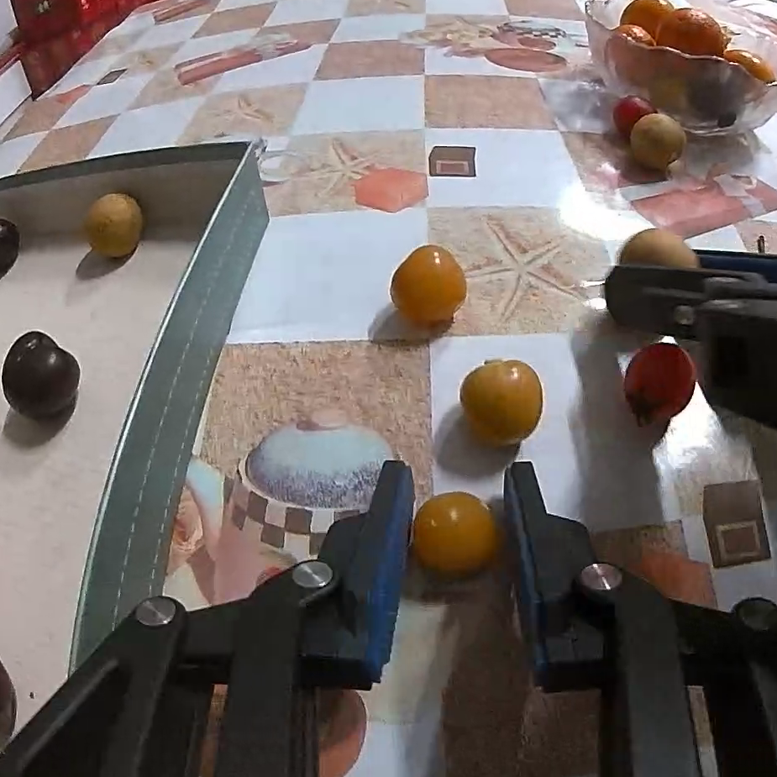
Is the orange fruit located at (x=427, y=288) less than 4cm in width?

yes

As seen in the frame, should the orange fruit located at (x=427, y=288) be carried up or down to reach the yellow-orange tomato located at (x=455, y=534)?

down

